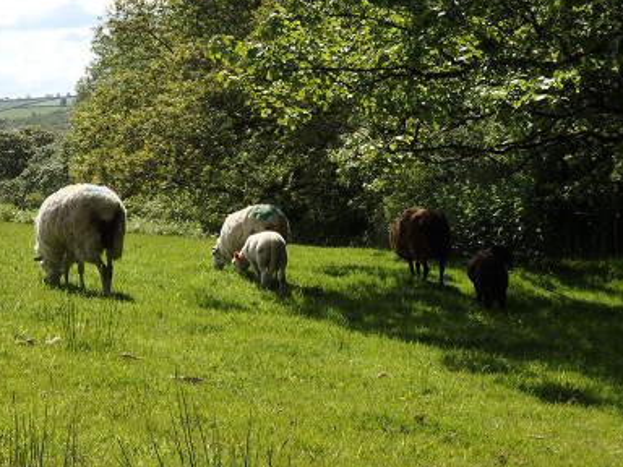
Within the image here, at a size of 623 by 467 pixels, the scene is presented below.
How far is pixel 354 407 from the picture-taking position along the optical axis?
9.36m

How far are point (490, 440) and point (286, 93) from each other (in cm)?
993

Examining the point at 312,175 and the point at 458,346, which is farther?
the point at 312,175

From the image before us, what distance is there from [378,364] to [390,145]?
6.63 meters

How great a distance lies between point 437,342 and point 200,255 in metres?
9.57

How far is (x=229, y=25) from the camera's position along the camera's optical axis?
1373 inches

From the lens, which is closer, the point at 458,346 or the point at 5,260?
the point at 458,346

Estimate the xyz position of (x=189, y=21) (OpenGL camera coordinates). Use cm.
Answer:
(-571, 986, -3536)

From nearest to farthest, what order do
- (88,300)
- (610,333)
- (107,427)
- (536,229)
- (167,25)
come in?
(107,427) → (88,300) → (610,333) → (536,229) → (167,25)

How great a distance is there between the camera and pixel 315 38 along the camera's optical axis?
1650 cm

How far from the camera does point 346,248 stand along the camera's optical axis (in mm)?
25946

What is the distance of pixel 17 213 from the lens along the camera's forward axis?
101ft

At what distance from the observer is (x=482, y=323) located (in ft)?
52.7

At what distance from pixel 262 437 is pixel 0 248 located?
528 inches

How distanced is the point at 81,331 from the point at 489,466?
560 centimetres

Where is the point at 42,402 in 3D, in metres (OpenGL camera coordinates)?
(-2.62, -1.66, -7.38)

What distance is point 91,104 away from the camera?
39.4m

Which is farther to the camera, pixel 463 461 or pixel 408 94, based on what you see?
pixel 408 94

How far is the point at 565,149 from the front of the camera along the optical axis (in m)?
21.5

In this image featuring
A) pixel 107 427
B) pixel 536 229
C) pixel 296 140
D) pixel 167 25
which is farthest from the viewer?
pixel 167 25

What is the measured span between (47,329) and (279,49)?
804 cm

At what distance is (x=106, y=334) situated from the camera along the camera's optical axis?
418 inches

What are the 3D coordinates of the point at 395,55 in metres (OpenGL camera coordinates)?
(1.58, 3.38, -14.68)
